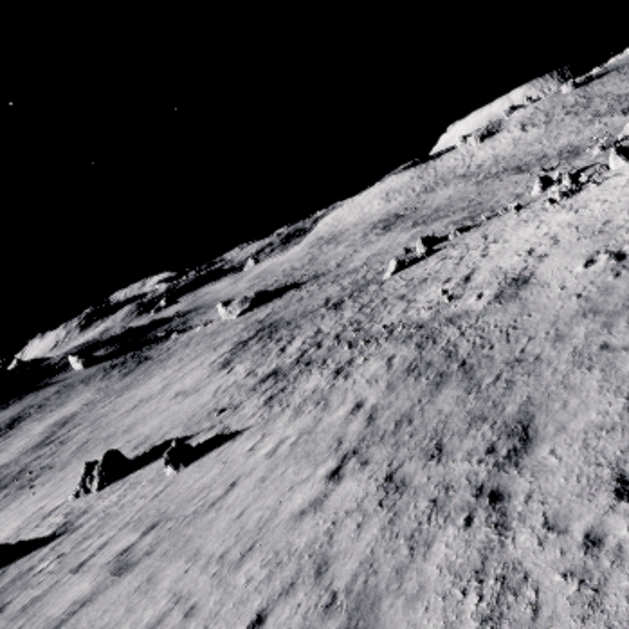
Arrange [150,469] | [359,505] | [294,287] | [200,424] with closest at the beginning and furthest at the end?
[359,505] < [150,469] < [200,424] < [294,287]

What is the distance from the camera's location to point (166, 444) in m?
27.3

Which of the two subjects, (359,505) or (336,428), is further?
(336,428)

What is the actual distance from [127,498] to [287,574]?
42.2ft

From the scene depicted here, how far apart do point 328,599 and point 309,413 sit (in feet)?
31.3

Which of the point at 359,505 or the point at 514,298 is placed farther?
the point at 514,298

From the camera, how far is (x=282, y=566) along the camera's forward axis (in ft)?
35.7

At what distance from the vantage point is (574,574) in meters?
6.97

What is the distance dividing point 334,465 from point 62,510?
16819 mm

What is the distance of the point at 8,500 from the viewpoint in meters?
34.9

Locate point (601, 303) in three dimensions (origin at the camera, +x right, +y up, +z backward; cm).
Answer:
(682, 27, -1333)

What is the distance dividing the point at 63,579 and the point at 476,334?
12.7 metres

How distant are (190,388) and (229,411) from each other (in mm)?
14016

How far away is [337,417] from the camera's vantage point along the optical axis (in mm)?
16773

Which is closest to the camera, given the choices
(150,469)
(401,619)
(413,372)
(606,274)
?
(401,619)

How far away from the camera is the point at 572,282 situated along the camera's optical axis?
52.2 feet

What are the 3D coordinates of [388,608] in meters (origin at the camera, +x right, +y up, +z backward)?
(1.02, -3.78, -8.35)

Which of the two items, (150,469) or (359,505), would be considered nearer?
(359,505)

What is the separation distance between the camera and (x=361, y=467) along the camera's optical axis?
12.8m

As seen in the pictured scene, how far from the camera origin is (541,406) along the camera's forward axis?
10733mm

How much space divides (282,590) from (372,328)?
663 inches

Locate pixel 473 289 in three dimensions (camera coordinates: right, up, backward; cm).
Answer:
(617, 103, -2203)

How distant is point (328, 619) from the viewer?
8.87 metres
